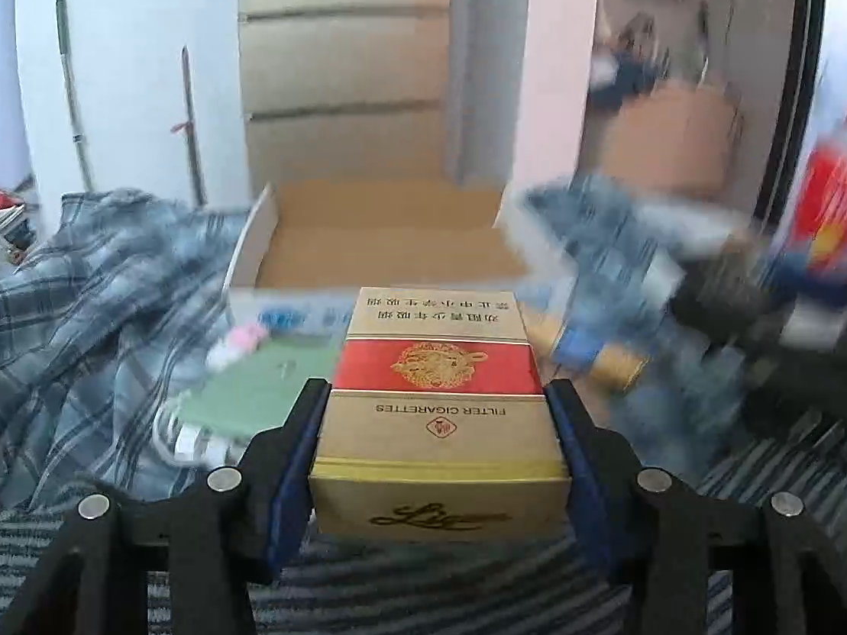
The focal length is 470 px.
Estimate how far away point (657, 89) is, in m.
1.410
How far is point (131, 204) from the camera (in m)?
0.430
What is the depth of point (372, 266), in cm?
40.5
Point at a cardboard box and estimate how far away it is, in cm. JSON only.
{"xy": [437, 443], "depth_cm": 9.5}
